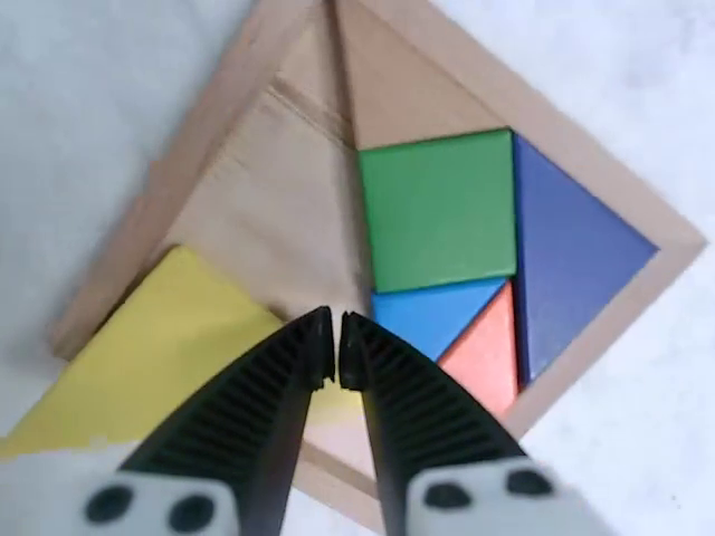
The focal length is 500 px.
From the lens, the green square at <438, 209> is about 12.2cm away.
The light blue triangle at <429, 313> appears at a camera distance of 13.0cm.
In camera coordinates, the yellow triangle at <156, 356> has a depth of 12.9cm.
The z-distance from the camera to the square wooden tray at <201, 168> is 12.2cm.
Of the surface at <552, 413> and the surface at <686, 40>, the more remote from the camera is the surface at <552, 413>.
The dark blue triangle at <571, 251> and the yellow triangle at <156, 356> sit about 10.8cm from each other.
The distance from the camera to the surface at <599, 319> is 13.1cm.
From the lens, the dark blue triangle at <571, 251> is about 12.7cm away.
